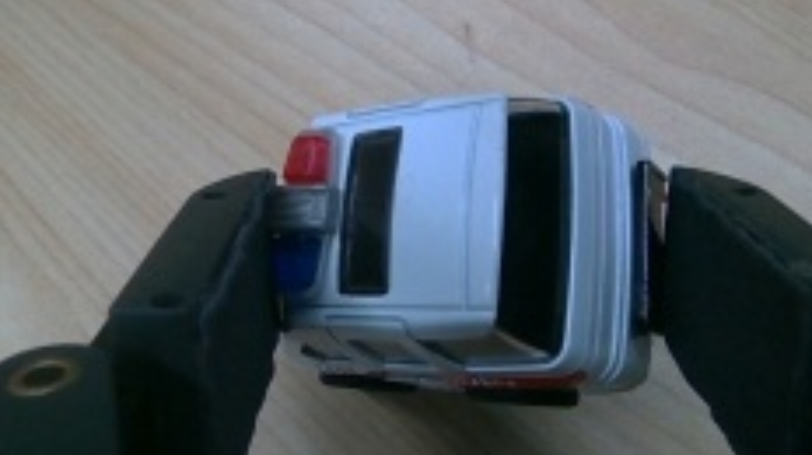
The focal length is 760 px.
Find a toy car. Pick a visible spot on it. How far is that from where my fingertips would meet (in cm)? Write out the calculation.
Where the fingertips would meet: at (464, 215), depth ≈ 11.2 cm
Toy car: at (463, 204), depth ≈ 8.5 cm
Ahead = object depth - fingertip depth = 8.5 - 11.2 = -2.7 cm
Right of the fingertips ≈ -0.2 cm
Down from the fingertips ≈ -0.3 cm
Distance = sqrt(ahead^2 + right^2 + down^2) = sqrt((-2.7)^2 + (-0.2)^2 + (-0.3)^2) = 2.7 cm
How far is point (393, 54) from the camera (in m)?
0.160
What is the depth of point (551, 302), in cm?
8.3
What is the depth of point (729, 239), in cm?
8.1
